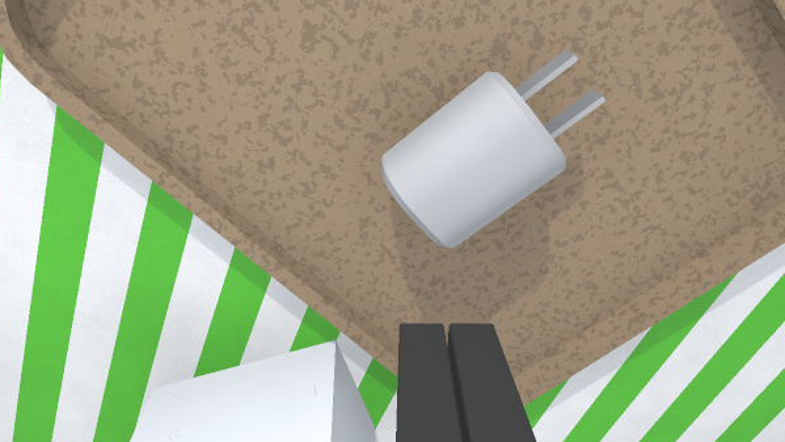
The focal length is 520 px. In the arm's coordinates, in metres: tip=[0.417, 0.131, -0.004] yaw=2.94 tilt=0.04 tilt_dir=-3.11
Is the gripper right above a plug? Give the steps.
Plug: at (480, 154)
Spot straight below the gripper: (413, 211)
Gap right in the picture ≈ 0.012 m
Gap up in the picture ≈ 0.028 m
Picture right, in the arm's axes = (cos(yaw), sin(yaw)) = (cos(2.94), sin(2.94)) = (-0.980, 0.200)
Picture up, in the arm's axes = (-sin(yaw), cos(yaw)) = (-0.200, -0.980)
Move = gap right × picture right + gap up × picture up = 0.012 × (-0.980, 0.200) + 0.028 × (-0.200, -0.980) = (-0.017, -0.025) m
Target = tip + move = (0.417, 0.131) + (-0.017, -0.025) = (0.400, 0.106) m
Length of the move = √((-0.017)² + (-0.025)²) = 0.030 m
Lined up (within 0.02 m)? 0.030 ≥ 0.02, so no
